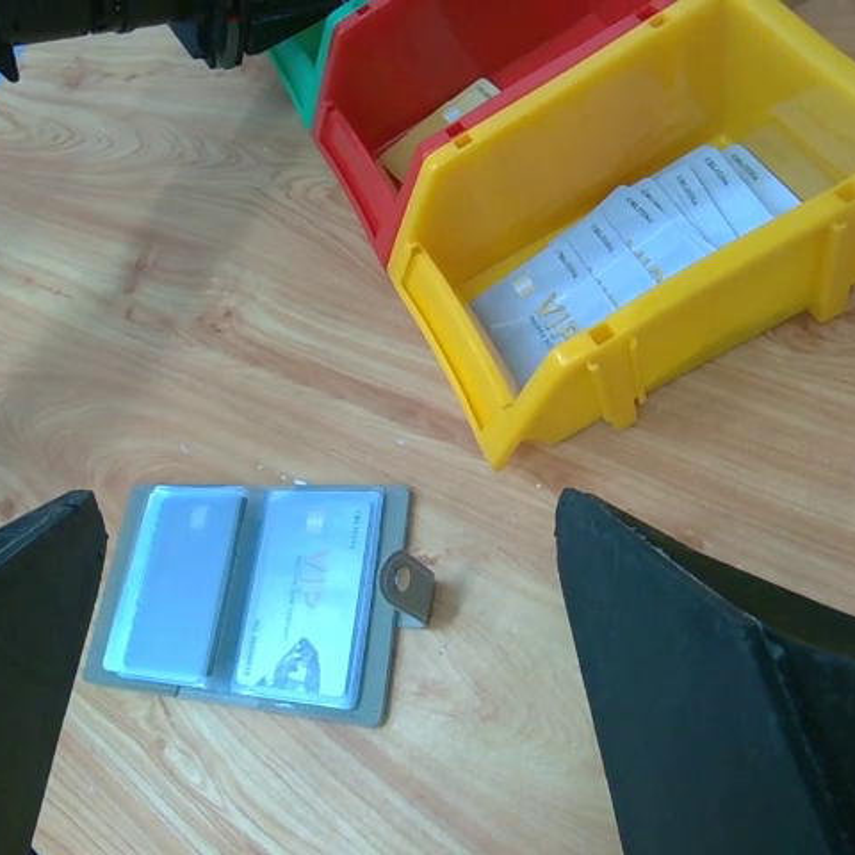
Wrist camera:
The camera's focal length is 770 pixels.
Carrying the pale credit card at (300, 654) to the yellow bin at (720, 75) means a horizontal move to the right in the frame.
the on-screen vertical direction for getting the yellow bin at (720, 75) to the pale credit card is down
